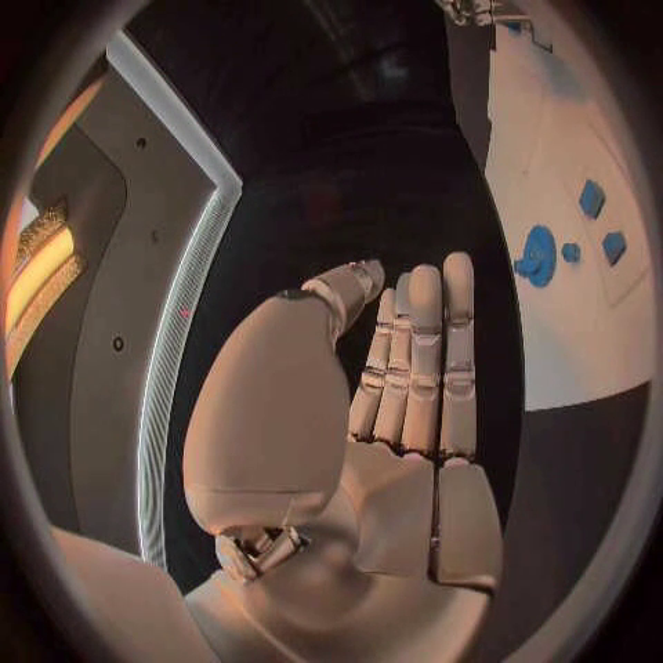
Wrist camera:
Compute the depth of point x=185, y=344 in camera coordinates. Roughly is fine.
The depth is 1.21 m.
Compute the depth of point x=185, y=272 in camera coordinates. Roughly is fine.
The depth is 1.17 m.
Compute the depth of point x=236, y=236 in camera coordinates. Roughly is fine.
The depth is 1.20 m.
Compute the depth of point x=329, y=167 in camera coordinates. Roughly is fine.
The depth is 0.93 m.
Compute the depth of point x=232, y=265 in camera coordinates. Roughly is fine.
The depth is 1.13 m.
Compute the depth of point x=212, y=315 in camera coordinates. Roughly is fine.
The depth is 1.11 m.
